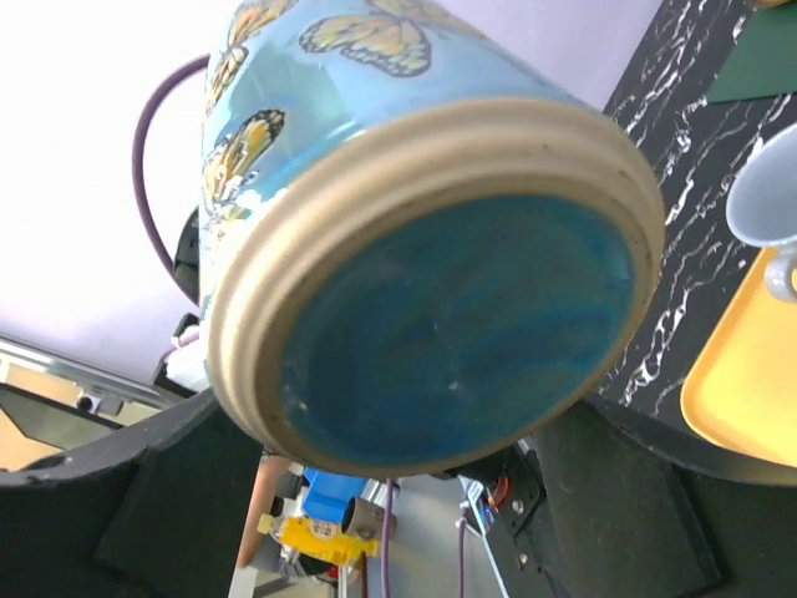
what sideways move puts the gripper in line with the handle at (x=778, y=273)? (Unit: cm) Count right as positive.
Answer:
22.6
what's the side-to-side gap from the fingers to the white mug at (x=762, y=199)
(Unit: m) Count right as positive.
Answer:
0.244
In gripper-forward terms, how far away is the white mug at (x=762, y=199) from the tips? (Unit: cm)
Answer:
18.0
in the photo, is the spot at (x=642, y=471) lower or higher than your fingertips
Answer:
lower
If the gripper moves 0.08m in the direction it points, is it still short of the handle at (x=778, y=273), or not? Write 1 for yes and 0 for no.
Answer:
1
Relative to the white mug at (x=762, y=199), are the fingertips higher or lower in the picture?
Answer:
lower
